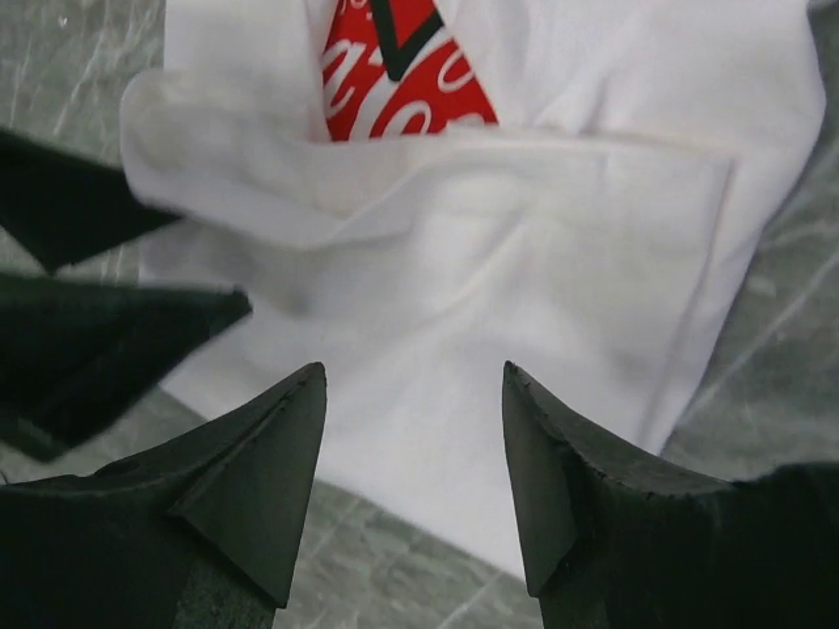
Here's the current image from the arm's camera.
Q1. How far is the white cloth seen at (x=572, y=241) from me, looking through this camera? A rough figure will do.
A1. Its depth is about 0.19 metres.

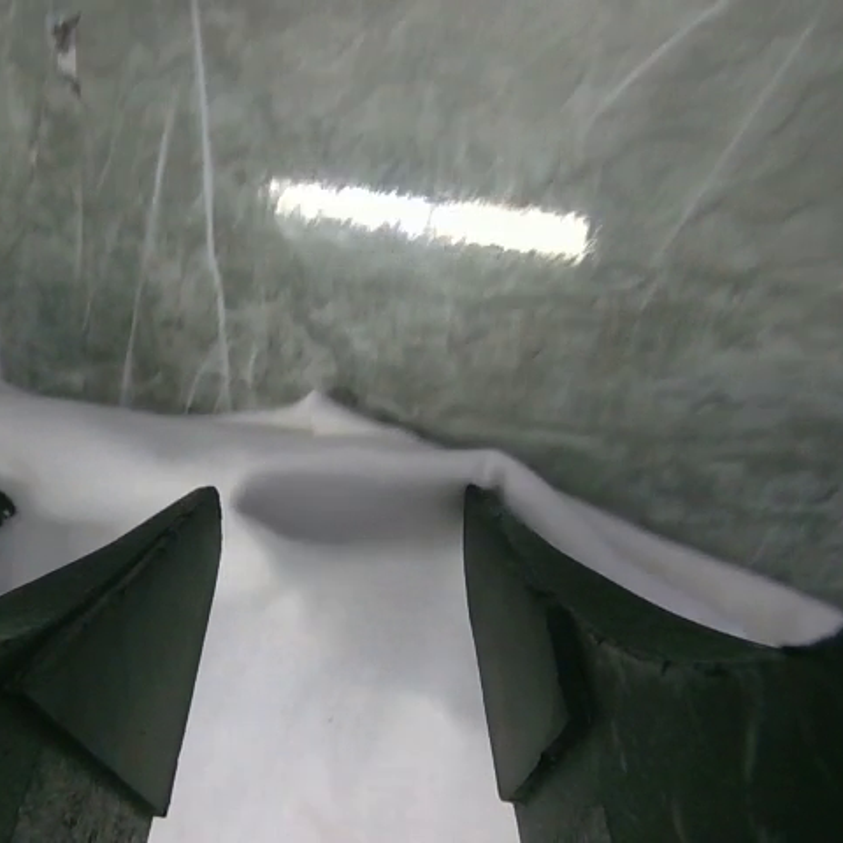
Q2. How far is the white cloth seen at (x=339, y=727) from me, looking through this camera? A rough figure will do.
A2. Its depth is about 0.19 metres.

